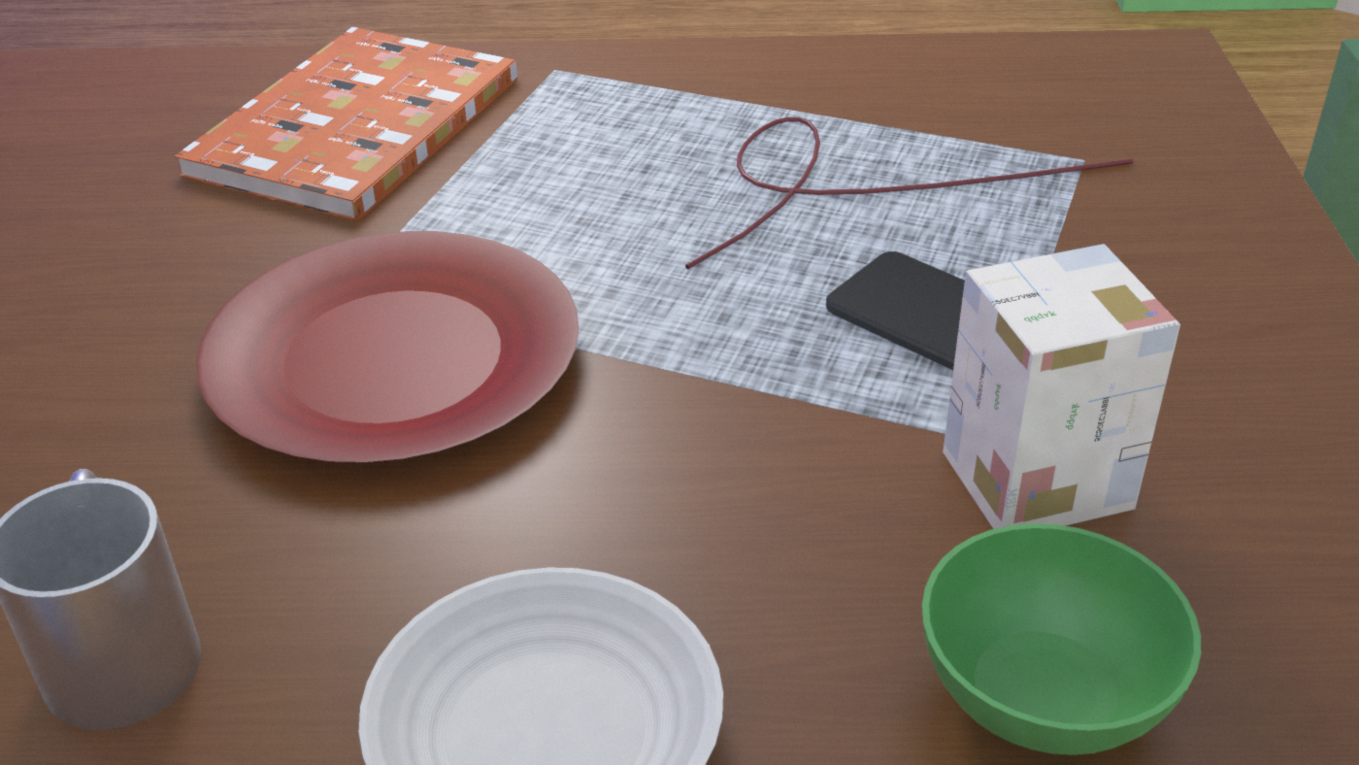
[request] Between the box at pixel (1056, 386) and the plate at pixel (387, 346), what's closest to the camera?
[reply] Out of the box at pixel (1056, 386) and the plate at pixel (387, 346), closest to the camera is the box.
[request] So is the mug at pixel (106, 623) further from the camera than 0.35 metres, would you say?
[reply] yes
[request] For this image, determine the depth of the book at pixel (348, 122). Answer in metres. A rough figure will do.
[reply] Seen from the camera, the book at pixel (348, 122) lies at a depth of 1.07 metres.
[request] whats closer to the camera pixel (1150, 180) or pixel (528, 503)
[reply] Looking at pixel (1150, 180) and pixel (528, 503), the camera sits closer to pixel (528, 503).
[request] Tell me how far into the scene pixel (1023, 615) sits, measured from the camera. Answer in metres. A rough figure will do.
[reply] The z-distance from the camera to pixel (1023, 615) is 0.70 metres.
